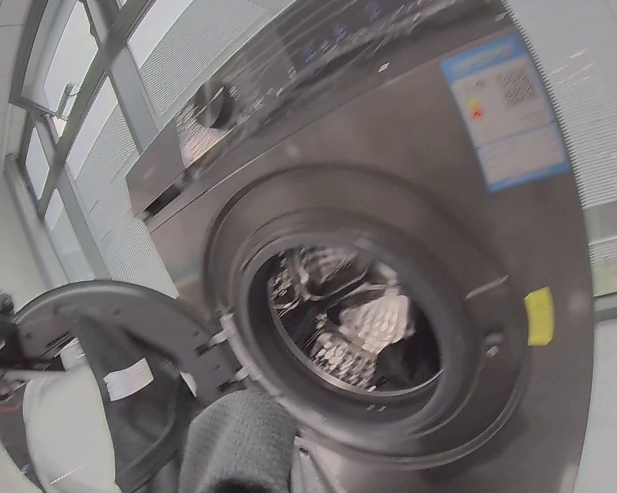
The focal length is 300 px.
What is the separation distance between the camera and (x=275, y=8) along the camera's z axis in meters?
1.024

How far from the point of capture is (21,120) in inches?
90.03

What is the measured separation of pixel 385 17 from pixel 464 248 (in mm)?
203

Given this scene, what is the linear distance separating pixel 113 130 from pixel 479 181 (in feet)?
7.097

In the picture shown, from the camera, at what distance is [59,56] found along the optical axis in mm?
1695

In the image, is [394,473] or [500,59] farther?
[394,473]

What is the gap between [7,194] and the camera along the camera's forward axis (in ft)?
8.970

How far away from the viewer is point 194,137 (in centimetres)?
35.6

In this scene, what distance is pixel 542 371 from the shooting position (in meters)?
0.238

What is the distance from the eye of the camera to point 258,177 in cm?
33.7

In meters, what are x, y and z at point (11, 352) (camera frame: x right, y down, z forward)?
(-0.436, 0.146, 0.295)

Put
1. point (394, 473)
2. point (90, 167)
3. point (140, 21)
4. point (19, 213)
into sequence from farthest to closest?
1. point (19, 213)
2. point (90, 167)
3. point (140, 21)
4. point (394, 473)

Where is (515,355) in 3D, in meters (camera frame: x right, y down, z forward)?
(0.206, 0.100, 0.252)

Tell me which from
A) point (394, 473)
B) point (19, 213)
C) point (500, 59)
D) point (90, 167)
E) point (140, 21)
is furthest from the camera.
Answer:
point (19, 213)

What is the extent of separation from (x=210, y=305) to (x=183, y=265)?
0.083 metres

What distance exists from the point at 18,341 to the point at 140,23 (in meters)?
1.804

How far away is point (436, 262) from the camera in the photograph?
278 millimetres

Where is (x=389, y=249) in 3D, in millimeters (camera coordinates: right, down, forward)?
(80, 2, 295)

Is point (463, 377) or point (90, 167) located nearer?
point (463, 377)

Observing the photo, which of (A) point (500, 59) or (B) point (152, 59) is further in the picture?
(B) point (152, 59)

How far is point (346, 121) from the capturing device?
0.266 m

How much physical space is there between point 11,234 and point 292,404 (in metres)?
4.330

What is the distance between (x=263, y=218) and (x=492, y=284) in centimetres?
25.9
